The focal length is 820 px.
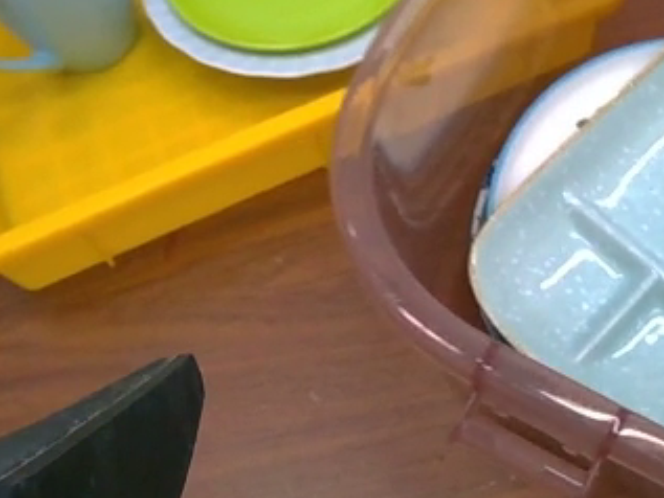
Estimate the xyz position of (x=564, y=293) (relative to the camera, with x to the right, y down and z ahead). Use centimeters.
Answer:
(10.3, 2.0, 35.1)

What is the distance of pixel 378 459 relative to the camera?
15.42 inches

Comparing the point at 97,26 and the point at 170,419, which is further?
the point at 97,26

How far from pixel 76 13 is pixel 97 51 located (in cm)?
3.3

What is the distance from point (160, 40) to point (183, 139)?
7.6cm

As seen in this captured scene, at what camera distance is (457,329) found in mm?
243

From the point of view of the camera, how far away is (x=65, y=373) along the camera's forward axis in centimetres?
44.3

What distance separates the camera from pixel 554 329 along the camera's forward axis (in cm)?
34.1

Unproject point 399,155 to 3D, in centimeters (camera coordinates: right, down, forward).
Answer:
(2.6, -3.5, 31.0)

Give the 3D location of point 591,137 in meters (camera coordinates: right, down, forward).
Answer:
(0.119, -0.052, 0.362)

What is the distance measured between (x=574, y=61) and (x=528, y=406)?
289 millimetres

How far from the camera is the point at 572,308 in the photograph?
347 mm

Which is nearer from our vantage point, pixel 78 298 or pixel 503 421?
pixel 503 421

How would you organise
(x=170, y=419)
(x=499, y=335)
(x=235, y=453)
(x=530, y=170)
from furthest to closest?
(x=235, y=453) > (x=530, y=170) > (x=499, y=335) > (x=170, y=419)

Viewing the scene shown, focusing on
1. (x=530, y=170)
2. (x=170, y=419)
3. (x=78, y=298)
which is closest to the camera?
(x=170, y=419)

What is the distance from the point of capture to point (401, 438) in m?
0.394

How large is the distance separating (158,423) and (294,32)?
367 mm

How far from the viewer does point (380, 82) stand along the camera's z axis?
29.2 centimetres

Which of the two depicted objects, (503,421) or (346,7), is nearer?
(503,421)

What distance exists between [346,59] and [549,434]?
275 mm

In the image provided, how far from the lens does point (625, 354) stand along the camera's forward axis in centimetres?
33.4

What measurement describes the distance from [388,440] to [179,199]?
16.1 centimetres

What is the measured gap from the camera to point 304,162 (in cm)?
44.9
